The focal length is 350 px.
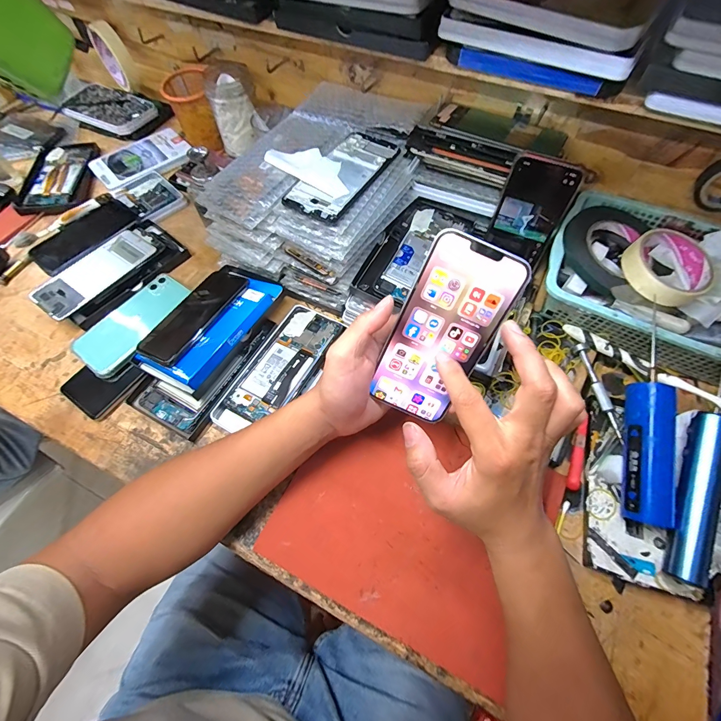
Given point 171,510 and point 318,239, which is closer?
point 171,510

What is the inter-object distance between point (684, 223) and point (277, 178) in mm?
497

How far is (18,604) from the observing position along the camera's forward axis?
0.788 ft

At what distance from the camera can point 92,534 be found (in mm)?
288

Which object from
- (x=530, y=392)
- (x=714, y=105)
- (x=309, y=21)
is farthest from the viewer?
(x=309, y=21)

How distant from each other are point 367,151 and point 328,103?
0.12 meters

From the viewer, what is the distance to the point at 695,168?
15.45 inches

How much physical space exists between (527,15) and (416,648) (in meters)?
0.55

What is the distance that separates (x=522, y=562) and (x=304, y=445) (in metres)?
0.20

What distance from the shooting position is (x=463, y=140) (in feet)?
1.36

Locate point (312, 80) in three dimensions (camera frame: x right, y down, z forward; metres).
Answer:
(-0.069, -0.404, 0.508)

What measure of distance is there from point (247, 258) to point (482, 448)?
1.168ft

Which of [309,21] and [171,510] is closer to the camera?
[171,510]

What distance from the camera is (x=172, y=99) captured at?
0.56 metres

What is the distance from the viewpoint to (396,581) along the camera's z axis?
326 mm

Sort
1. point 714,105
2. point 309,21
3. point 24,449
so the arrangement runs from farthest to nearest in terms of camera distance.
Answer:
point 24,449 > point 309,21 > point 714,105

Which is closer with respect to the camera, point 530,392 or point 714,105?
point 530,392

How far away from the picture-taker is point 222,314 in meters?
0.41

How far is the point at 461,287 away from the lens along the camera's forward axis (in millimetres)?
277

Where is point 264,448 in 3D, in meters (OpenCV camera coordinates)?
(-0.085, 0.077, 0.311)

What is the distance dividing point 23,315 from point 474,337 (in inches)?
22.46

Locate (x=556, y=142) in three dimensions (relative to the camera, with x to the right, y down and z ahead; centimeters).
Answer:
(22.9, -25.5, 41.1)

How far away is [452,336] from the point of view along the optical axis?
29.4 cm
